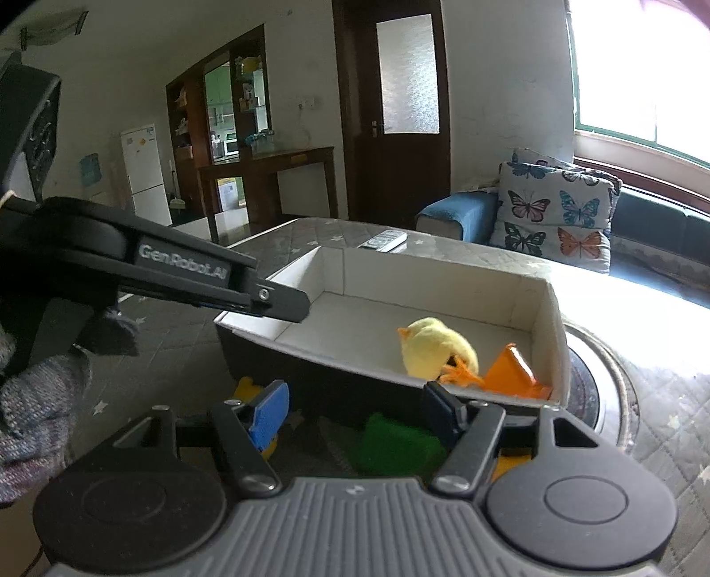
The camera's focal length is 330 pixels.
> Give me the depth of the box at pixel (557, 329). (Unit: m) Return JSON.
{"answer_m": 0.238}
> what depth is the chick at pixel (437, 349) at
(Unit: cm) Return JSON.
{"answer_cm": 24.9}
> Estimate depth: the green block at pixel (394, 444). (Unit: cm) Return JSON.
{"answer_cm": 19.9}
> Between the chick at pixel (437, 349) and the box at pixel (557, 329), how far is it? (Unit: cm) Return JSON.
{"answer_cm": 10.6}
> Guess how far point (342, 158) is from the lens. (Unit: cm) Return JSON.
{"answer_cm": 238.1}
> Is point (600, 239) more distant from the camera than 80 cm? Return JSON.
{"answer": true}
